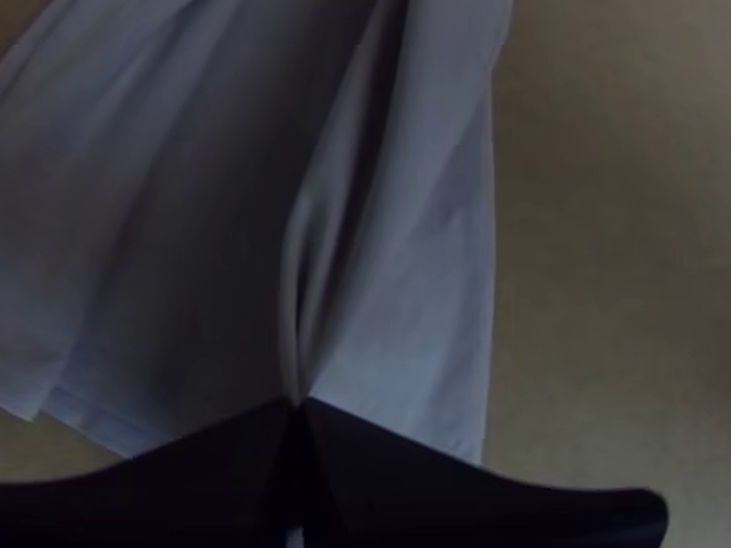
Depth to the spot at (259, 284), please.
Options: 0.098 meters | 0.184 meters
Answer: 0.184 meters
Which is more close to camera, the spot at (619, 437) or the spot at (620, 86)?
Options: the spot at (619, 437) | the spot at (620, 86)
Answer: the spot at (619, 437)
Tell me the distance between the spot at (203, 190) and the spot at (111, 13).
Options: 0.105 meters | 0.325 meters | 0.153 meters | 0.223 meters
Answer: 0.105 meters
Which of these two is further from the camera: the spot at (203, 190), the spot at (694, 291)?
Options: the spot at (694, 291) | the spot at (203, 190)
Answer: the spot at (694, 291)
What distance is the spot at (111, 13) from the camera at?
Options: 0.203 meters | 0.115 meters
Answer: 0.203 meters
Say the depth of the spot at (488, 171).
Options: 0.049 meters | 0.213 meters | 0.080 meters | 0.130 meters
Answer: 0.213 meters
